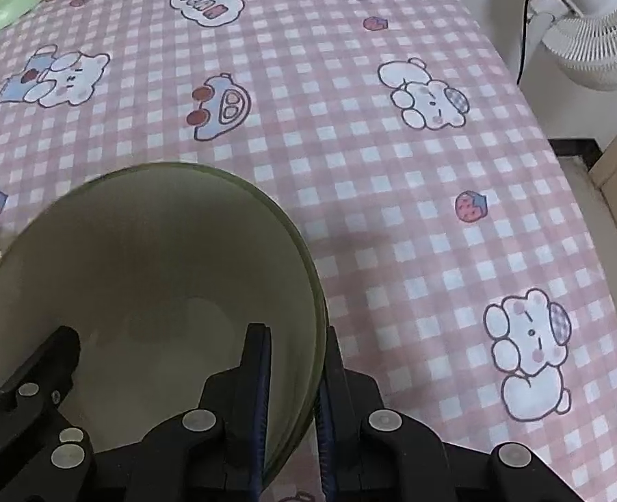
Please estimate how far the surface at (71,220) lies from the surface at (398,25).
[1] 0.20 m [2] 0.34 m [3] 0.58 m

[2]

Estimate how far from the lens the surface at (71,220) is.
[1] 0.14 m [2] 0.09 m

[1]

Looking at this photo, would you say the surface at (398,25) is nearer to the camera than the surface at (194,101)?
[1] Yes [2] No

[2]

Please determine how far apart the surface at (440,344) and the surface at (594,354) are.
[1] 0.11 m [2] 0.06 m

[1]

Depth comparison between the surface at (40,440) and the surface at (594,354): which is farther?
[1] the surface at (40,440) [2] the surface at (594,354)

[2]

